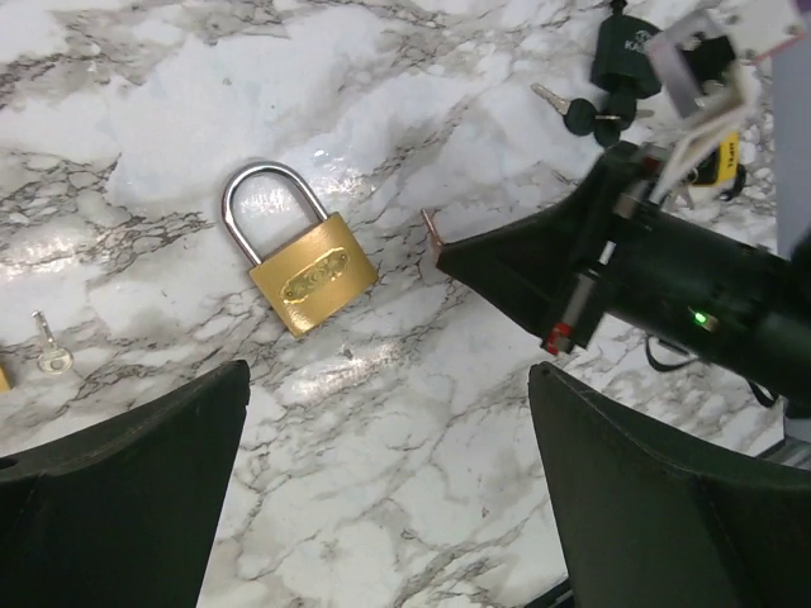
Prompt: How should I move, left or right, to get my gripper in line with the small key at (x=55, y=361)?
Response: left

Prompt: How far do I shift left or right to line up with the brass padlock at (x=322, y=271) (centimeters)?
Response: left by 4.6 cm

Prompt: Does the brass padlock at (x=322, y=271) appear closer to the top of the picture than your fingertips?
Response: yes

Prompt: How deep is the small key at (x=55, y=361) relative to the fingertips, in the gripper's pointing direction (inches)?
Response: 2.6 in

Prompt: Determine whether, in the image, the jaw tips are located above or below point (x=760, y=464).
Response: above

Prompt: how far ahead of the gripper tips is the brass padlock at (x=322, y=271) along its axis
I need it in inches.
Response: 5.2 in

